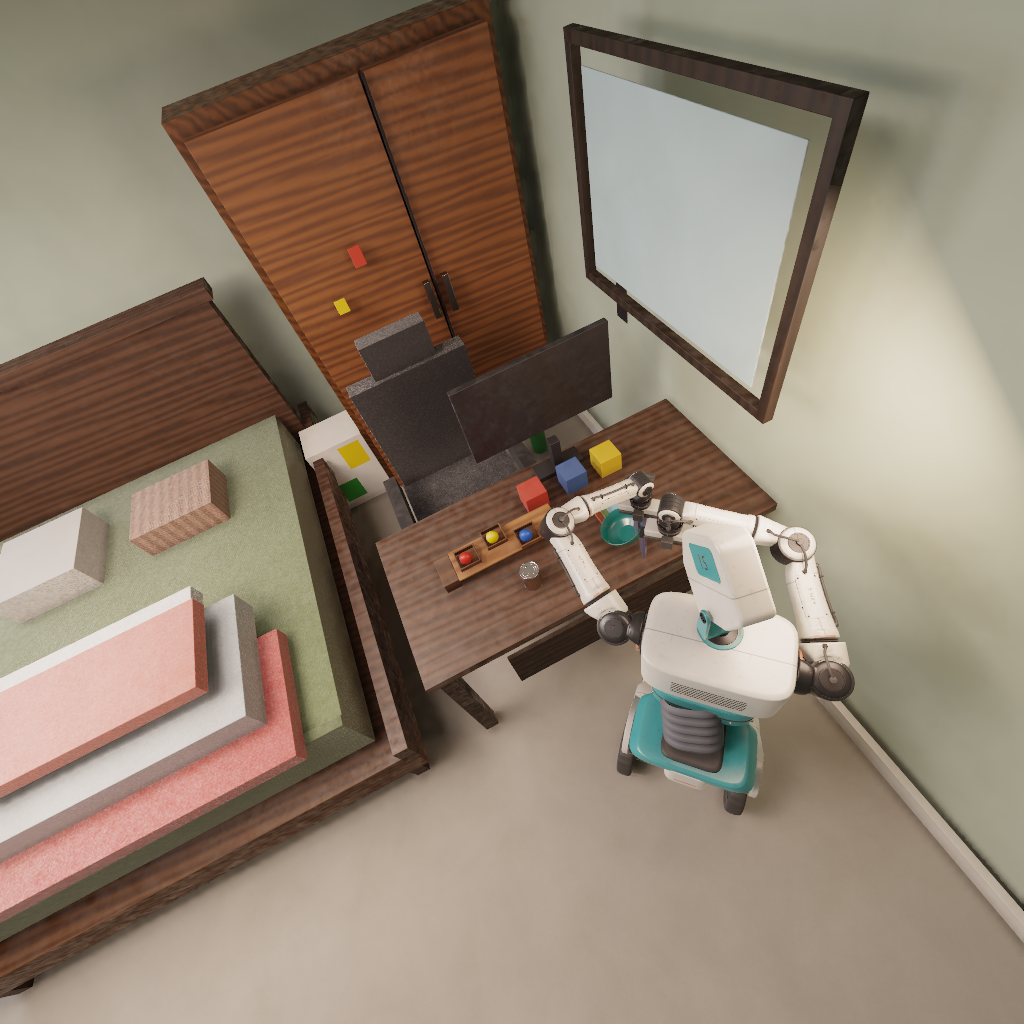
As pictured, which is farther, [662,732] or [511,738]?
[511,738]

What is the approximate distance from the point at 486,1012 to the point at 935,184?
256.2cm

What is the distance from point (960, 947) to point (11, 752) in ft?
9.95

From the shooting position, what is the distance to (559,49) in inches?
66.39

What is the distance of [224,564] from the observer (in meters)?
2.28

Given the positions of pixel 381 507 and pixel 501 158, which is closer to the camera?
pixel 501 158

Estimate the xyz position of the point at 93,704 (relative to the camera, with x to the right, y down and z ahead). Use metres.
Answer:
(-1.344, 0.618, 1.604)

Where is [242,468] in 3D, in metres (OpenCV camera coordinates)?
(-1.421, -0.229, 2.635)

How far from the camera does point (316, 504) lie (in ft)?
9.17

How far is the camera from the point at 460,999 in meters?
1.74

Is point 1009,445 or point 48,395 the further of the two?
point 48,395

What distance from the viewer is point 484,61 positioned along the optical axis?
5.936 ft

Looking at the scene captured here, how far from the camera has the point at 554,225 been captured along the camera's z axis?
2353 mm

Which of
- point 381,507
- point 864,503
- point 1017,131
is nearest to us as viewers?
point 1017,131

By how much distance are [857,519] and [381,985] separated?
2.26 meters

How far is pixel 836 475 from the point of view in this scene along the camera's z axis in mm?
1421

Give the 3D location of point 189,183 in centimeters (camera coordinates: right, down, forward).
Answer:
(-147.7, -150.4, 228.8)

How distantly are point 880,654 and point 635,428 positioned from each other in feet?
3.77

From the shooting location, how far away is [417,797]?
212.9 centimetres

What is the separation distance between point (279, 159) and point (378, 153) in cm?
35.2

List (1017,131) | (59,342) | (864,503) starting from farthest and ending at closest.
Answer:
(59,342), (864,503), (1017,131)

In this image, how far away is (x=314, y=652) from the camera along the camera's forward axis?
1.92 metres

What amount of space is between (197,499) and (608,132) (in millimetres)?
2231
